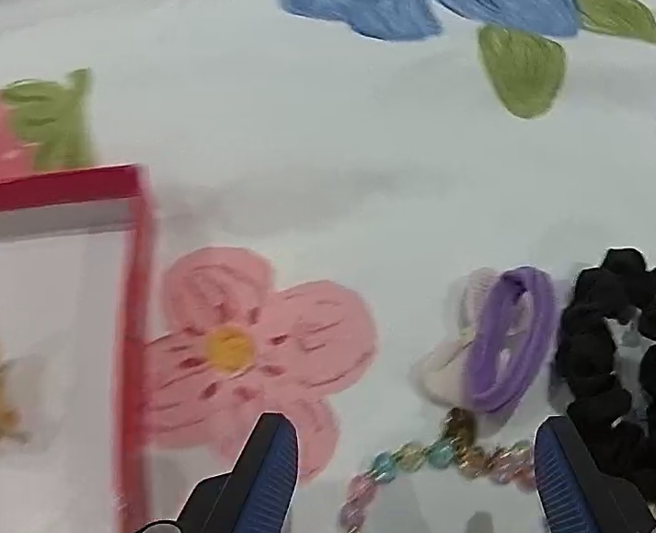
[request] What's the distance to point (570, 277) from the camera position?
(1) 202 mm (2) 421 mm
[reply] 1
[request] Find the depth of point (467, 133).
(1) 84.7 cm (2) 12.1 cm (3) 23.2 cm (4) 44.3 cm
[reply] 3
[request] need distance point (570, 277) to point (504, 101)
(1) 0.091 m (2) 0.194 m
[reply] 1
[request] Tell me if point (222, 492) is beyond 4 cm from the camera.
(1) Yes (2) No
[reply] 1
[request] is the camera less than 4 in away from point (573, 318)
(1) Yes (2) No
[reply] 2
